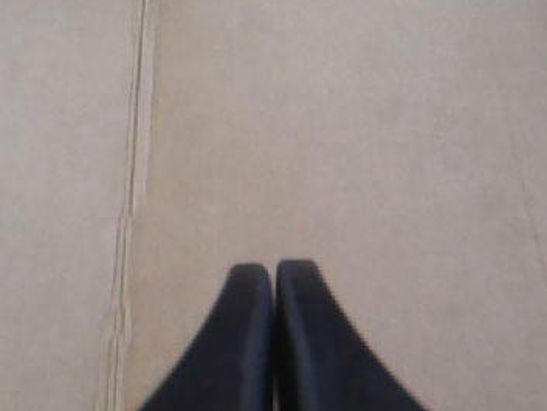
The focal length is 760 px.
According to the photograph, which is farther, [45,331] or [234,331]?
[45,331]

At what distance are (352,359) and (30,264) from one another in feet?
0.693

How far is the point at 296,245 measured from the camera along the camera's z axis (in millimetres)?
283

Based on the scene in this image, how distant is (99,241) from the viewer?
28.2cm

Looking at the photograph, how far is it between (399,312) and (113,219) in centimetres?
10.9

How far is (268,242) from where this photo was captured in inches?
11.13

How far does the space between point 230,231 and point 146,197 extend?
0.036m

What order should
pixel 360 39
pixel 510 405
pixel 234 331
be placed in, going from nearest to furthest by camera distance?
pixel 234 331 < pixel 510 405 < pixel 360 39

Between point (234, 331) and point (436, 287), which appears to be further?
point (436, 287)

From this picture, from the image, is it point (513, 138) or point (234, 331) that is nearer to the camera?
point (234, 331)

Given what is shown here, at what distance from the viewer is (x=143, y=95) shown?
32.1 cm

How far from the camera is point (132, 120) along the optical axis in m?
0.313

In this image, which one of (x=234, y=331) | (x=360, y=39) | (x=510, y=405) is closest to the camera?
(x=234, y=331)

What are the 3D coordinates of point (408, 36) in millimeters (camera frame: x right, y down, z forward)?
(61, -76, 340)

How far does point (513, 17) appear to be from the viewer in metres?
0.347

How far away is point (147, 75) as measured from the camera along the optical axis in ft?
1.071

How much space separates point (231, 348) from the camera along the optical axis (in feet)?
0.301

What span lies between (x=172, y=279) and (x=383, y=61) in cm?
13.5

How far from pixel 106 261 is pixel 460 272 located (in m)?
0.126

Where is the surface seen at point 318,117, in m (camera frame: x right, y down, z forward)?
(0.019, -0.037, 0.315)

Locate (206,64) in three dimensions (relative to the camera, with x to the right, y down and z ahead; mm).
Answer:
(-29, -62, 330)

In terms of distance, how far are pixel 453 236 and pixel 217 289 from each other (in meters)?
0.088

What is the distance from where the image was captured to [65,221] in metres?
0.287
